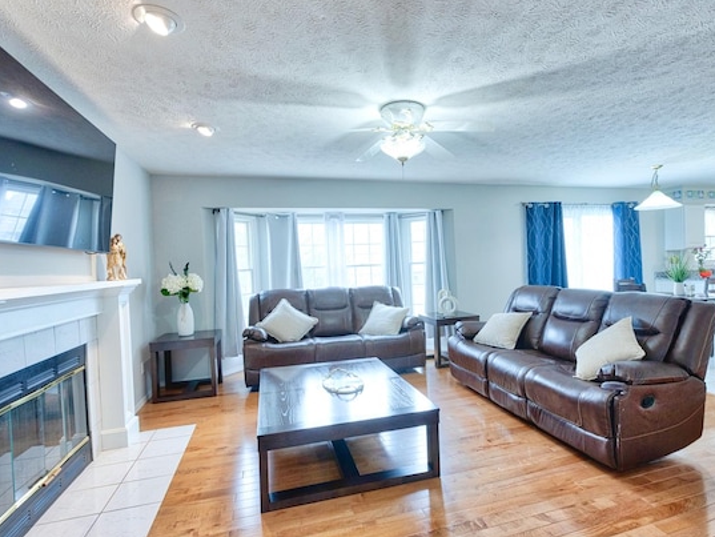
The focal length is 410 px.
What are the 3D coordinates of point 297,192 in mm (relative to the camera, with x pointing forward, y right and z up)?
(5009, -717, 918)

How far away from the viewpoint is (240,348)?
5024mm

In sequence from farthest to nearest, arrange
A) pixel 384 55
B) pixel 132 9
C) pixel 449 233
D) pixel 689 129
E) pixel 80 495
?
pixel 449 233 → pixel 689 129 → pixel 80 495 → pixel 384 55 → pixel 132 9

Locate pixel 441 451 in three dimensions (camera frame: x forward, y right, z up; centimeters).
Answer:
(270, 57, -122)

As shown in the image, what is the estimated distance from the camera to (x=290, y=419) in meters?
2.33

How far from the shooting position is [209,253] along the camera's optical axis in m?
4.85

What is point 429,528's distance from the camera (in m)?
1.92

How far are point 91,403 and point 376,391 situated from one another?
1933 mm

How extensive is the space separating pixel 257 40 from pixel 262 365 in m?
3.06

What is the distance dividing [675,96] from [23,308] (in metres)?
3.97

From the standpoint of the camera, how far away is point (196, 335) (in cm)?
427

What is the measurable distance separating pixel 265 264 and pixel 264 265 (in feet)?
0.08

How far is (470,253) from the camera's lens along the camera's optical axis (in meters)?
5.63

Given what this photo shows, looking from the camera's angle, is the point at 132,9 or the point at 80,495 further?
the point at 80,495

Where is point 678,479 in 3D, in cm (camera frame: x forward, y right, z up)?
(219, 180, -118)

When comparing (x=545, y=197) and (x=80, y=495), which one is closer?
(x=80, y=495)

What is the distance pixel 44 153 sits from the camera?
2077mm

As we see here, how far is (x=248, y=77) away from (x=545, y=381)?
2651 millimetres

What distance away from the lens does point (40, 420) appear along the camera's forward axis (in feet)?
7.79

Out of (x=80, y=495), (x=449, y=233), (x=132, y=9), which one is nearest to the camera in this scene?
(x=132, y=9)

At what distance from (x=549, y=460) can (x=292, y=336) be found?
2.73 metres

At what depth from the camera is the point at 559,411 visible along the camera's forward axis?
2.57 metres
